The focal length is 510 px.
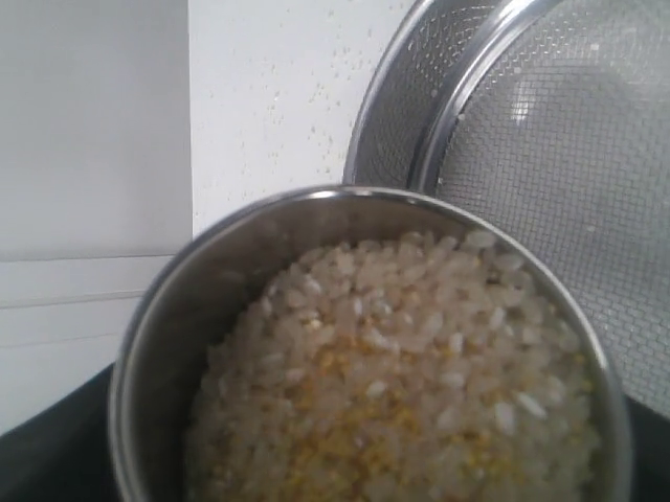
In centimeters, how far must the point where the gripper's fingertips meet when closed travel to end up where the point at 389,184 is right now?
12.4

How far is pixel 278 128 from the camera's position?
0.355m

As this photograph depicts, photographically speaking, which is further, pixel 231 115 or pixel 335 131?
pixel 231 115

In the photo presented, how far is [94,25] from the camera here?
840mm

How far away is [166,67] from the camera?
0.916 m

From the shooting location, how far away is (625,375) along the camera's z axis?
168 millimetres

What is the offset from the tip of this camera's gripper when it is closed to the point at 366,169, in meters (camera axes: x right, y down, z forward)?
(0.013, -0.057, 0.101)

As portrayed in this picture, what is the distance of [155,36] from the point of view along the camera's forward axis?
35.60 inches

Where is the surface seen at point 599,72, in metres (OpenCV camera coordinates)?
(0.092, -0.054, 0.180)

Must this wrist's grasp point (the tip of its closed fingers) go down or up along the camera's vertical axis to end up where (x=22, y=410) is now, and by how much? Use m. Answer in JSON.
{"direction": "down", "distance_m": 0.232}

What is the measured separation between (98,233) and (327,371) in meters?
0.828

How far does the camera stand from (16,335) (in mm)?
749

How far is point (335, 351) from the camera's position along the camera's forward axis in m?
0.091

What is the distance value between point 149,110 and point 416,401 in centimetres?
90.5

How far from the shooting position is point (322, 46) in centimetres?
31.6

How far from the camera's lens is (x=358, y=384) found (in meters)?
0.088

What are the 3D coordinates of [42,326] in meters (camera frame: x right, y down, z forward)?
(-0.431, 0.147, 0.771)

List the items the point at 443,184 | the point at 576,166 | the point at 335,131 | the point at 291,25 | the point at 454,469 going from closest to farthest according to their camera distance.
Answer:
the point at 454,469, the point at 576,166, the point at 443,184, the point at 335,131, the point at 291,25

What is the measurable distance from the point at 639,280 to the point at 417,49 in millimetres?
113

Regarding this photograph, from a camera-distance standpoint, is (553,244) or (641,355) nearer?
(641,355)

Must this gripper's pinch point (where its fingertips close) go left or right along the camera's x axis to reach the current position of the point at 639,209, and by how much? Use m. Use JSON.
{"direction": "right", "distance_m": 0.100}

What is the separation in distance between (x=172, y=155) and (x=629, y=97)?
0.840 metres

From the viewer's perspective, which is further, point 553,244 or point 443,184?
point 443,184

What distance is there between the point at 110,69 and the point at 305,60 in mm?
646

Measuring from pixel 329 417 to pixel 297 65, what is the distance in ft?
0.960

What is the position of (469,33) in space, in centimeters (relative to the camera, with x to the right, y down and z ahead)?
(5.3, -7.5, 20.1)

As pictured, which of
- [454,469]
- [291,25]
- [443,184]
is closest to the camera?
[454,469]
